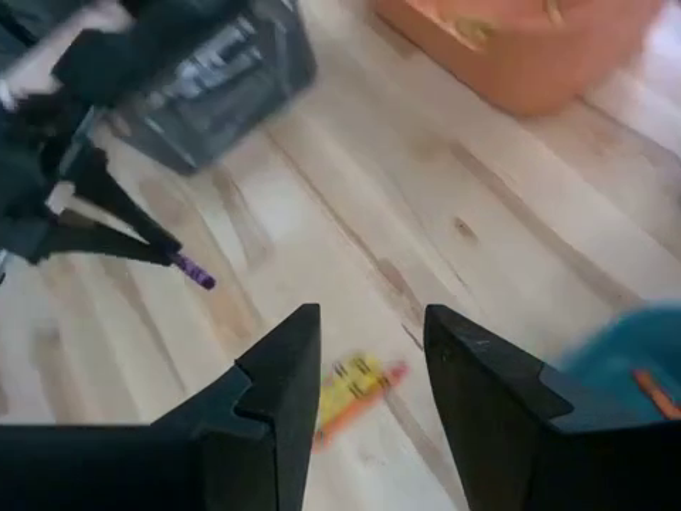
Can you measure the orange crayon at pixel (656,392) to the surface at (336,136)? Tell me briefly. Around 311 mm, point to point.
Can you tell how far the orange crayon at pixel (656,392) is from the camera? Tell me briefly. It's roughly 283 mm from the lens.
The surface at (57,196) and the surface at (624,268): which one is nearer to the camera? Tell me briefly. It's the surface at (57,196).
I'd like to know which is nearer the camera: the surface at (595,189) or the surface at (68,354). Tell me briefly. It looks like the surface at (595,189) is nearer.
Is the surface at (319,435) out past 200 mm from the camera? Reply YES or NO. YES.
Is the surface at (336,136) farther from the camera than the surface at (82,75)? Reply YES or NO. YES.
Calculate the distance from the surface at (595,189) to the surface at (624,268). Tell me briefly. The distance is about 63 mm.
